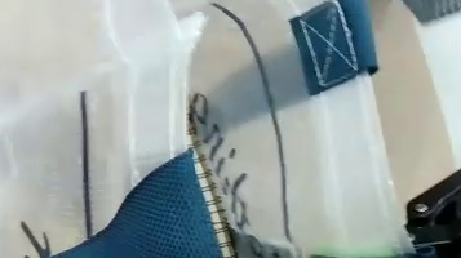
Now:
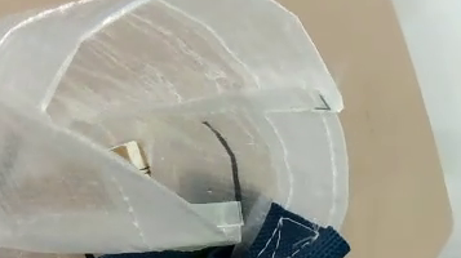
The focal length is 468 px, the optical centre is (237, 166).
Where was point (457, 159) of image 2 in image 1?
out of view
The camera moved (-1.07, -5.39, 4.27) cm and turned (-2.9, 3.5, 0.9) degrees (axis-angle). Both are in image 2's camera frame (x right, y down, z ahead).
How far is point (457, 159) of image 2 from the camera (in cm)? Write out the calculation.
In image 1: out of view, so can't triangulate
Estimated depth ≈ 130.0 cm
